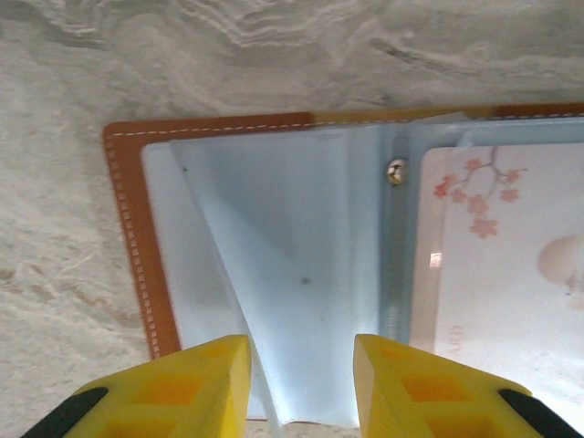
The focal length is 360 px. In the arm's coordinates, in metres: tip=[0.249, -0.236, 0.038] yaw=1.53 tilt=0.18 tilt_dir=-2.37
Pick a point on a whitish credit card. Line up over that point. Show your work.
Whitish credit card: at (511, 274)
Spot straight below the gripper: (309, 313)
Error right in the picture ~ 0.051 m
Error up in the picture ~ 0.022 m
Picture right, in the arm's axes = (cos(yaw), sin(yaw)) = (cos(1.53), sin(1.53)) = (0.041, 0.999)
Picture up, in the arm's axes = (-sin(yaw), cos(yaw)) = (-0.999, 0.041)
Move = error right * picture right + error up * picture up = 0.051 * (0.041, 0.999) + 0.022 * (-0.999, 0.041) = (-0.020, 0.052) m
Goal = tip + move = (0.249, -0.236) + (-0.020, 0.052) = (0.229, -0.184) m
Length of the move = sqrt((-0.020)**2 + 0.052**2) = 0.056 m
Lined up already (within 0.02 m)? 0.056 >= 0.02, so no
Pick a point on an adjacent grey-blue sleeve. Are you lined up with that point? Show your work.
Adjacent grey-blue sleeve: at (292, 255)
Spot straight below the gripper: (309, 313)
Error right in the picture ~ -0.006 m
Error up in the picture ~ 0.020 m
Picture right, in the arm's axes = (cos(yaw), sin(yaw)) = (cos(1.53), sin(1.53)) = (0.041, 0.999)
Picture up, in the arm's axes = (-sin(yaw), cos(yaw)) = (-0.999, 0.041)
Move = error right * picture right + error up * picture up = -0.006 * (0.041, 0.999) + 0.020 * (-0.999, 0.041) = (-0.020, -0.005) m
Goal = tip + move = (0.249, -0.236) + (-0.020, -0.005) = (0.229, -0.241) m
Length of the move = sqrt((-0.020)**2 + (-0.005)**2) = 0.021 m
Lined up (within 0.02 m)? 0.021 >= 0.02, so no
